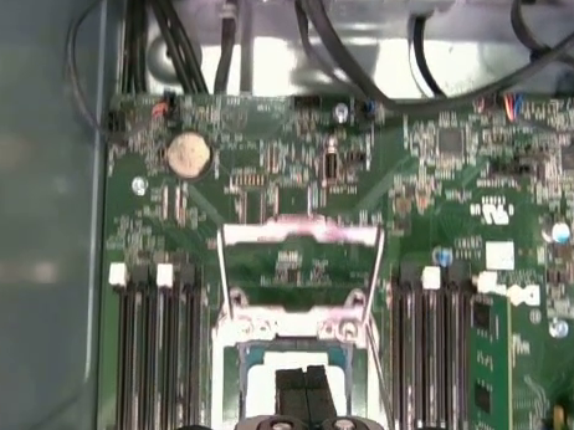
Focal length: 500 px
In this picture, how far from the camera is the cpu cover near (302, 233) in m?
0.231
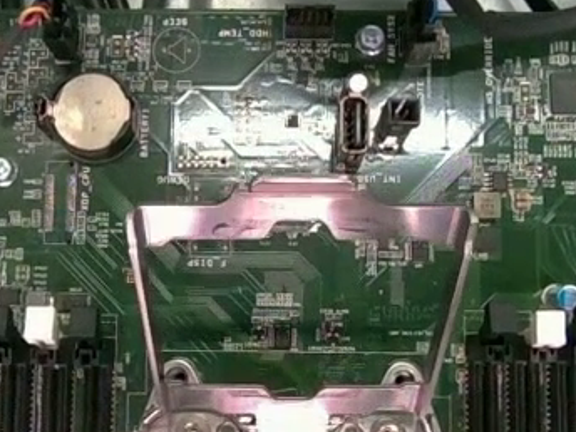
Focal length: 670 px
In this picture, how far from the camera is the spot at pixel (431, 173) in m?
0.174
